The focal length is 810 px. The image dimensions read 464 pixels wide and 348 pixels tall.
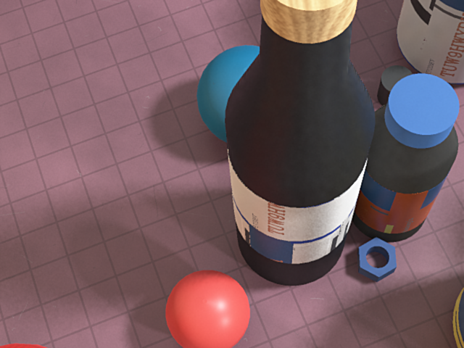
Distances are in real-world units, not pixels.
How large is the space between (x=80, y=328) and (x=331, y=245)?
144mm

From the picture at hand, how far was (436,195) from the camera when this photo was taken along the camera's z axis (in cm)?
40.0

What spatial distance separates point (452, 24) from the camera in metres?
0.426

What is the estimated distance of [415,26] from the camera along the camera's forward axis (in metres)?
0.452

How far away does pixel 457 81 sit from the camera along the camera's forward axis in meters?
0.473

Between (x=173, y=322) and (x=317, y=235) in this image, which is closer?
(x=317, y=235)

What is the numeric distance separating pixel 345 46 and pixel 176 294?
18.4cm

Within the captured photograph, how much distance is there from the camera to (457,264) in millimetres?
437

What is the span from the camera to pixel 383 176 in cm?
37.3

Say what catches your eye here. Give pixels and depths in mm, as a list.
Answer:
- nut (382, 249): 436 mm
- ball (207, 310): 390 mm

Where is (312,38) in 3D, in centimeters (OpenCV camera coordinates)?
(2.4, -4.1, 24.4)

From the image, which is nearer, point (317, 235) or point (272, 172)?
point (272, 172)

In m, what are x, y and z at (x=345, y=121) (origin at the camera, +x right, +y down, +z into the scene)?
(0.041, -0.019, 0.294)

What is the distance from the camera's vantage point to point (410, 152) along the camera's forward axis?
14.04 inches

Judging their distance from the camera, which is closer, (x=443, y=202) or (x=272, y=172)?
(x=272, y=172)

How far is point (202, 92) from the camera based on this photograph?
439mm

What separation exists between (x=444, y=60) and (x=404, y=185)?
116 mm

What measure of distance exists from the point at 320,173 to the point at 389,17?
23.0 cm
